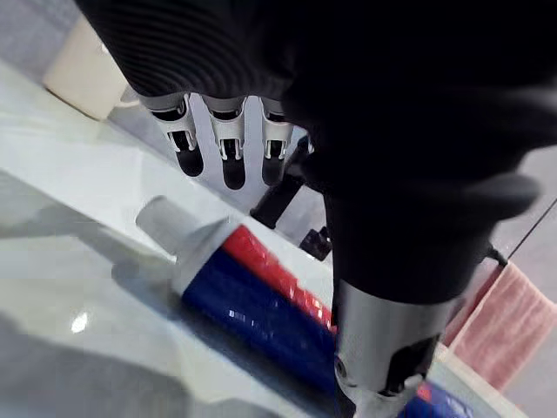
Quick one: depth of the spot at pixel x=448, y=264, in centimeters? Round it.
~5 cm
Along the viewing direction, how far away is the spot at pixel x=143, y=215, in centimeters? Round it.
~15 cm
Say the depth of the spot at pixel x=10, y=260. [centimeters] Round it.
~8 cm
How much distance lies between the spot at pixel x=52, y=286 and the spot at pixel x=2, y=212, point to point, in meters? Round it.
~0.04 m
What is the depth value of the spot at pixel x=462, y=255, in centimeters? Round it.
~5 cm
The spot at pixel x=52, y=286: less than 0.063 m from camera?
nope
